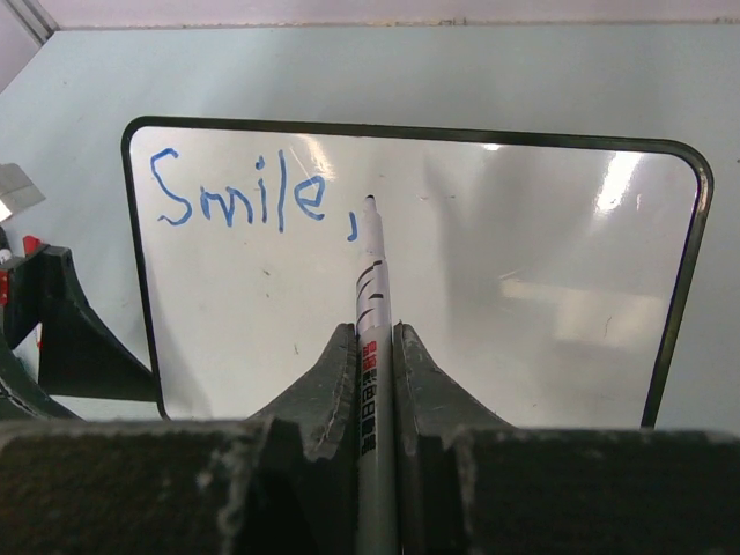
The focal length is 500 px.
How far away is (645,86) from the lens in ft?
1.492

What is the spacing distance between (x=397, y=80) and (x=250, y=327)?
1.145 ft

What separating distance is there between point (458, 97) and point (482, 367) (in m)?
0.329

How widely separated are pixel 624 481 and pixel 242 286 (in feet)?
0.879

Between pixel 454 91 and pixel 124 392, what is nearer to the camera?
pixel 124 392

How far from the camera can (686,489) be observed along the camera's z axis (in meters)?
0.031

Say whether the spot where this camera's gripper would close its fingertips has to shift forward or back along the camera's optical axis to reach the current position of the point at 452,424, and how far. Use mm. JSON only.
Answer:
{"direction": "back", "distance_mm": 73}

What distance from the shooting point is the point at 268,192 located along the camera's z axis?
0.260 m

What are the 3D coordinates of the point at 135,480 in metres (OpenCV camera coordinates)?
(-0.015, 0.013, 0.032)

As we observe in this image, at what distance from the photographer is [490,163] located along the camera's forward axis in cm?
22.6

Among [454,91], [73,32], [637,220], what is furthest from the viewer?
[73,32]

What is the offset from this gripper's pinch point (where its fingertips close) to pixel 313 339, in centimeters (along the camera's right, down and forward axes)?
(-3.4, 1.7, 13.3)

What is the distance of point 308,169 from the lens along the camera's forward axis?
0.823ft

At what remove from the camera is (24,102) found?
64.9 centimetres

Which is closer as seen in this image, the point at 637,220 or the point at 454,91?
the point at 637,220

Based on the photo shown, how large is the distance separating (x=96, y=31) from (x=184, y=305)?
0.612 meters

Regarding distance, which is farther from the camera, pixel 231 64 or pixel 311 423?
pixel 231 64

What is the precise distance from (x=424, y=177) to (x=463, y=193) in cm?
2.0

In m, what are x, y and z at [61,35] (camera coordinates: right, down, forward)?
(-0.447, -0.352, 0.725)

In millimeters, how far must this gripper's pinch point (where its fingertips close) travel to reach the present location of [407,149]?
117

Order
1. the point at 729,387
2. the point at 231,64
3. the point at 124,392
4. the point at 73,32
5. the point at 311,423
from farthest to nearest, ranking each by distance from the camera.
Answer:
1. the point at 73,32
2. the point at 231,64
3. the point at 124,392
4. the point at 729,387
5. the point at 311,423

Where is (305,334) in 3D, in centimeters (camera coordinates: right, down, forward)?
(-3.6, 3.2, 28.3)

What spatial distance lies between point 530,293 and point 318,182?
0.118m

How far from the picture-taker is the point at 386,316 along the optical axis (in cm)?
13.1

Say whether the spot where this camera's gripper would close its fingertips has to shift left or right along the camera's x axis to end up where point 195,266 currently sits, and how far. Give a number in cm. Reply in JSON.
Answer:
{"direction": "left", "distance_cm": 10.3}

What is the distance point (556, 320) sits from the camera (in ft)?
0.784

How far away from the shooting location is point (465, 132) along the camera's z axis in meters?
0.227
